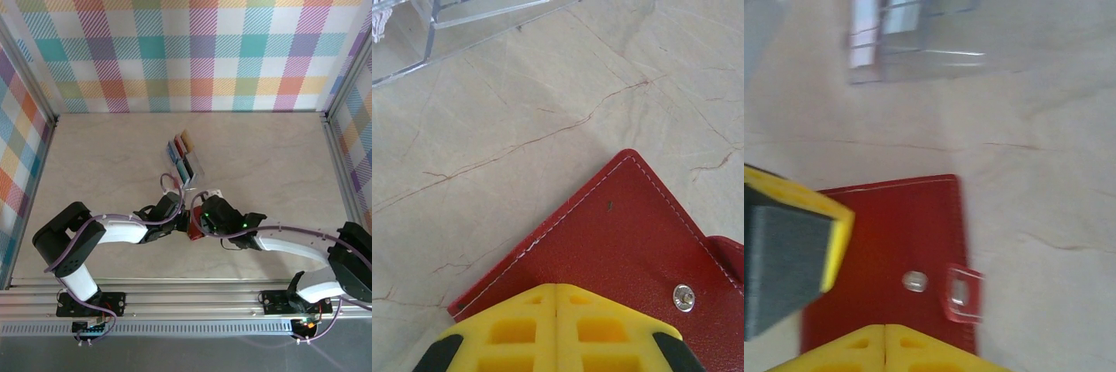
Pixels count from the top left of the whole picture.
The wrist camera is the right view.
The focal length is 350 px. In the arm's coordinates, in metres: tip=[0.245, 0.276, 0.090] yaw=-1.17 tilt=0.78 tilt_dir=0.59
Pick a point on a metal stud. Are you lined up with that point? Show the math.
Metal stud: at (912, 281)
Spot straight below the gripper: (914, 334)
Error right in the image ~ 0.000 m
Error up in the image ~ 0.025 m
Image right, in the arm's axes = (cos(yaw), sin(yaw)) = (cos(-1.17), sin(-1.17)) = (0.390, -0.921)
Image up, in the arm's axes = (-sin(yaw), cos(yaw)) = (0.921, 0.390)
Move = error right * image right + error up * image up = 0.000 * (0.390, -0.921) + 0.025 * (0.921, 0.390) = (0.023, 0.010) m
New position = tip + move = (0.245, 0.276) + (0.023, 0.010) = (0.268, 0.286) m
Length of the move = sqrt(0.023**2 + 0.010**2) = 0.025 m
Lined up (within 0.02 m)? 0.025 >= 0.02, so no
